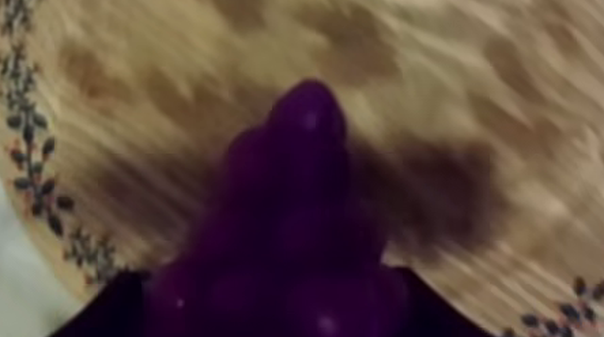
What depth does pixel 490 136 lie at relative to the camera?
0.620 feet

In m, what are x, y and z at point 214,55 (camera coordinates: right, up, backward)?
(-0.032, 0.042, -0.192)

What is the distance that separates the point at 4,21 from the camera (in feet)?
0.634

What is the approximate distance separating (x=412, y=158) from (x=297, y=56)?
0.057 meters

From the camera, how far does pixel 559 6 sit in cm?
17.6

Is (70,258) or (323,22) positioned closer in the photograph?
(323,22)

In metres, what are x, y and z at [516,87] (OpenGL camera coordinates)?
(0.081, 0.030, -0.184)

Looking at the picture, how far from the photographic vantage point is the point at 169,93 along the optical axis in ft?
0.642

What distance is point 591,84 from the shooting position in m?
0.180

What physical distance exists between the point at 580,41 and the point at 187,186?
6.45 inches

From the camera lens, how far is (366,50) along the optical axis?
187mm

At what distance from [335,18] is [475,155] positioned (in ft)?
0.238

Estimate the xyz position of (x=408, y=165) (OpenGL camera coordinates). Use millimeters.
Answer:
(40, 1, -194)

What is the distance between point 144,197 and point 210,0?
82mm

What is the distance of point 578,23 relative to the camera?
0.579ft

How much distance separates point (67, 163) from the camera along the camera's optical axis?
20.2cm

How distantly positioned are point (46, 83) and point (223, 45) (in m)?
0.077

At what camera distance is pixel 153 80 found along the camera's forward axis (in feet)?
0.641

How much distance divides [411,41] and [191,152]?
0.305 feet
